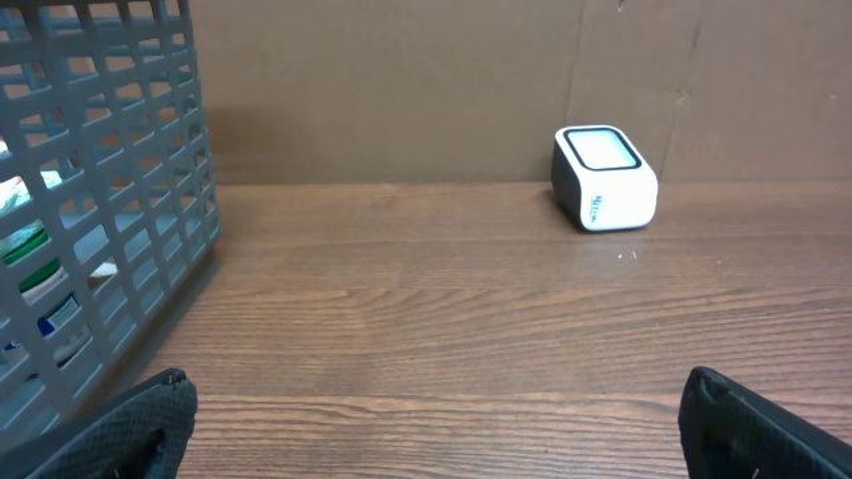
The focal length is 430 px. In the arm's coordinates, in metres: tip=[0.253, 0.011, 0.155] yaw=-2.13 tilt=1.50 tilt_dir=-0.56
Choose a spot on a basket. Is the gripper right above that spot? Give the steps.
Basket: pixel (111, 228)
Where the gripper would land: below the image
Offset right in the image ≈ -0.197 m
Offset up in the image ≈ 0.170 m
Image right, in the arm's axes = (cos(yaw), sin(yaw)) = (cos(-2.13), sin(-2.13)) = (-0.531, -0.848)
Image up, in the arm's axes = (-sin(yaw), cos(yaw)) = (0.848, -0.531)
Move = offset right · image right + offset up · image up = -0.197 · (-0.531, -0.848) + 0.170 · (0.848, -0.531) = (0.249, 0.077) m
Goal = tip + move = (0.253, 0.011) + (0.249, 0.077) = (0.502, 0.088) m
Distance to move = √(0.249² + 0.077²) = 0.261 m
Lined up (within 0.02 m)? 0.261 ≥ 0.02, so no
